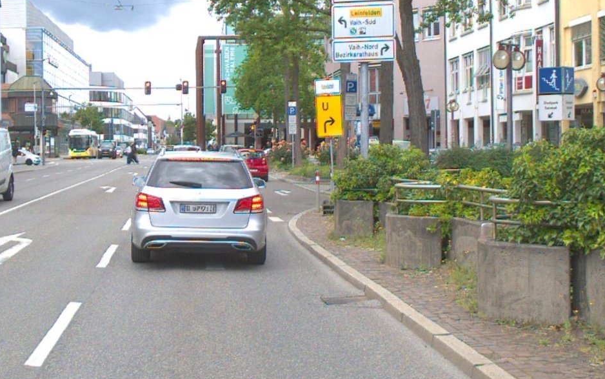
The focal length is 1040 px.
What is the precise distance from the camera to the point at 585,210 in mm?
8473

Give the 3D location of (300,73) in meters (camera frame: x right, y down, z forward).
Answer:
(-0.18, -7.92, 74.52)

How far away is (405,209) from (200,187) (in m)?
2.62

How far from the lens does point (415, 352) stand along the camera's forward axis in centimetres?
806

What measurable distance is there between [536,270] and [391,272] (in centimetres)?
384

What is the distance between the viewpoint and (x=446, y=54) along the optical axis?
70.7 m

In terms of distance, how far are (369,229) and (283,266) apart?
3412mm

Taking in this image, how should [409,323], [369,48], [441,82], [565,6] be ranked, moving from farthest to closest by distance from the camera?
1. [441,82]
2. [565,6]
3. [369,48]
4. [409,323]

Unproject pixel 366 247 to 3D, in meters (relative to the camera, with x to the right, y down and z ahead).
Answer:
(0.93, 0.82, 15.69)

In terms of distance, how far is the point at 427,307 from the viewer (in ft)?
32.1

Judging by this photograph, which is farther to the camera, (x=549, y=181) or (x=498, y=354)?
(x=549, y=181)

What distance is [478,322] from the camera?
8813mm

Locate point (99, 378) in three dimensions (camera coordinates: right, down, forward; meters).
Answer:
(-1.36, 1.20, 6.91)

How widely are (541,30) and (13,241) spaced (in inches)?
1618

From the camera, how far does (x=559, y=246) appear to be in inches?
344

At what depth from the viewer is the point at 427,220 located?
42.2 feet

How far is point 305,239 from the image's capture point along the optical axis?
1736cm

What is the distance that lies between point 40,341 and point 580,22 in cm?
4344

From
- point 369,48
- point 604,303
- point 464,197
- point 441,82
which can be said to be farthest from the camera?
point 441,82

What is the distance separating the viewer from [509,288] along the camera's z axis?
29.5ft

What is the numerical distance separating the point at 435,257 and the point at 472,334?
4.53 meters

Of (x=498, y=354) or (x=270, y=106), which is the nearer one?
(x=498, y=354)

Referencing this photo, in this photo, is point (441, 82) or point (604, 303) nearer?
point (604, 303)
